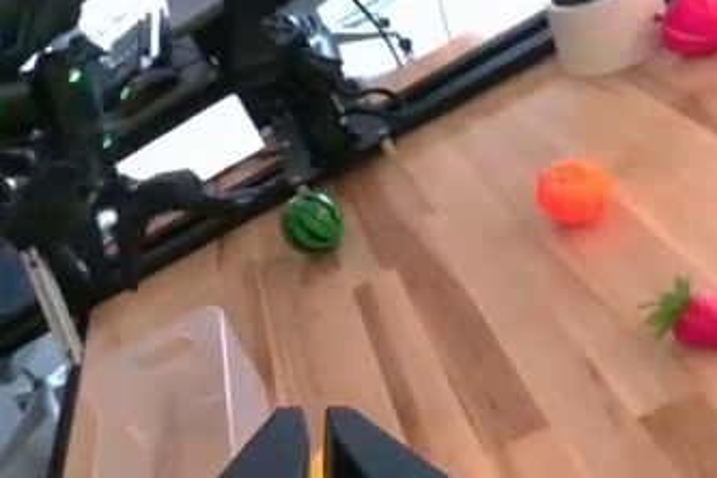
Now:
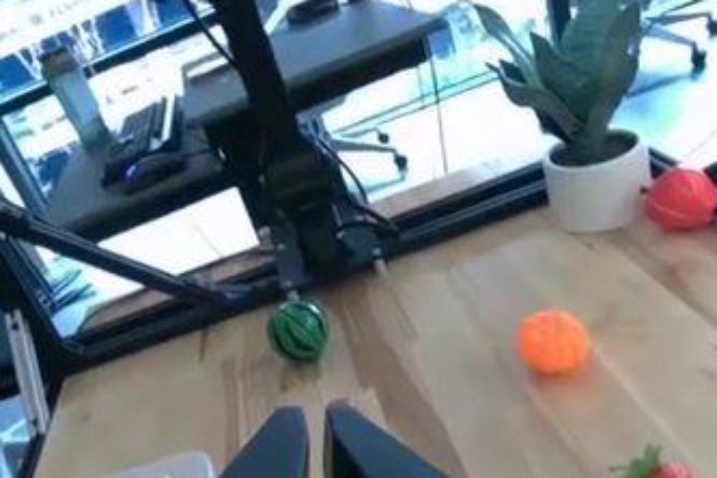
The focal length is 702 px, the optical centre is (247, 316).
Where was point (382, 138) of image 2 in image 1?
[382, 23]
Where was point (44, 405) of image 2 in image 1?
[75, 338]
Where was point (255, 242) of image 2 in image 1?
[260, 144]
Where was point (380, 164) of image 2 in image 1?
[384, 51]
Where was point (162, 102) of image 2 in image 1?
[147, 18]
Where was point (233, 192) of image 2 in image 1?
[233, 99]
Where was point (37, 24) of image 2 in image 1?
out of view
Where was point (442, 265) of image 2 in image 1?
[452, 135]
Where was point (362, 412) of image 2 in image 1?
[386, 293]
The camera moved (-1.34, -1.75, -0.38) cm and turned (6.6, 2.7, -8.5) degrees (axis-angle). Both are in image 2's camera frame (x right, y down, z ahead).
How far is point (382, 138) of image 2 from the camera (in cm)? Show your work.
In image 1: (382, 23)
Lens distortion: small
Without the rotation = (382, 23) rotated by (-6.6, -2.7, 8.5) degrees = (378, 135)
Shift in x = 378 - 382 = -4 px, too small to triangulate
Depth by eye ≈ 335.2 cm
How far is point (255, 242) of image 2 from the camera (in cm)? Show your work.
In image 1: (260, 144)
Lens distortion: small
Without the rotation = (260, 144) rotated by (-6.6, -2.7, 8.5) degrees = (246, 229)
Shift in y = 229 - 242 = -13 px
Pixels from centre = 229 - 316 = -87 px
Depth = (focal length * move down - pixels from centre * move ahead) / shift = (702 * (-1.75) - (-87) * (-0.38)) / (-13) = (-1228.5 - 33.06) / (-13) = -1261.56 / (-13) = 97.0 cm
